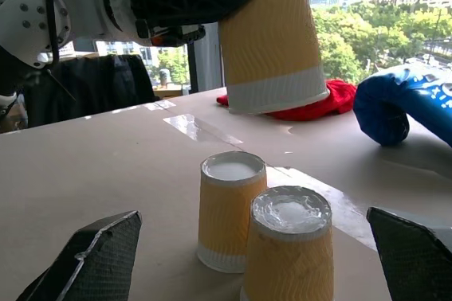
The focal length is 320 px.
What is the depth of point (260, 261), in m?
0.19
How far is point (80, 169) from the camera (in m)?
0.45
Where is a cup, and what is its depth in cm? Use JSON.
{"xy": [233, 176], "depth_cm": 24.0}
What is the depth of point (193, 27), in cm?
24.2
